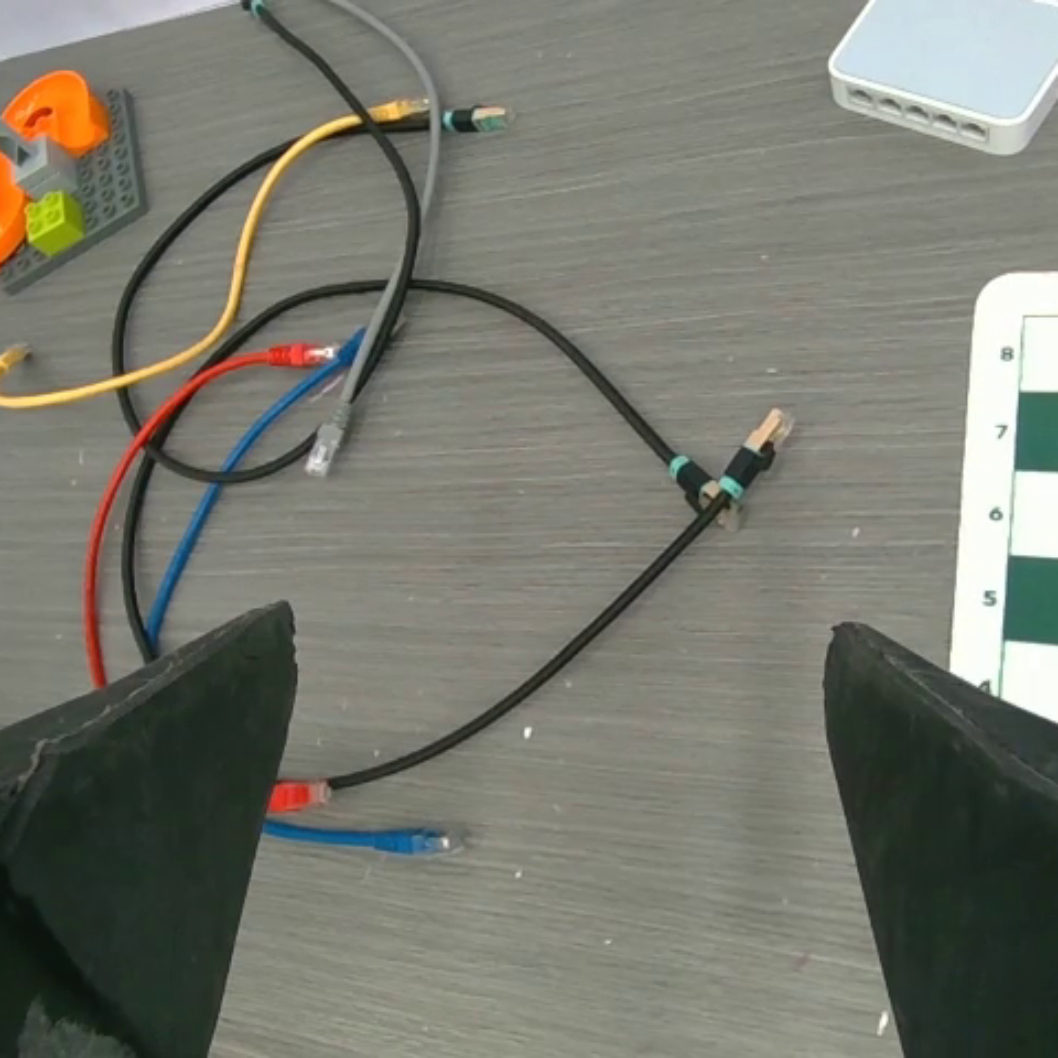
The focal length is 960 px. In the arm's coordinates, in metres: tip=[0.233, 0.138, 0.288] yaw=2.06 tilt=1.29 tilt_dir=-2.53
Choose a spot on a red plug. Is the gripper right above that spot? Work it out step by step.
Red plug: pixel (298, 794)
Where the gripper would land: (820, 806)
Offset right in the picture ≈ -0.232 m
Offset up in the picture ≈ 0.009 m
Picture right, in the arm's axes = (cos(yaw), sin(yaw)) = (cos(2.06), sin(2.06)) = (-0.470, 0.883)
Picture up, in the arm's axes = (-sin(yaw), cos(yaw)) = (-0.883, -0.470)
Move = offset right * picture right + offset up * picture up = -0.232 * (-0.470, 0.883) + 0.009 * (-0.883, -0.470) = (0.101, -0.209) m
Goal = tip + move = (0.233, 0.138) + (0.101, -0.209) = (0.334, -0.071) m
Length of the move = sqrt(0.101^2 + (-0.209)^2) = 0.232 m
Lined up (within 0.02 m)? 0.232 >= 0.02, so no
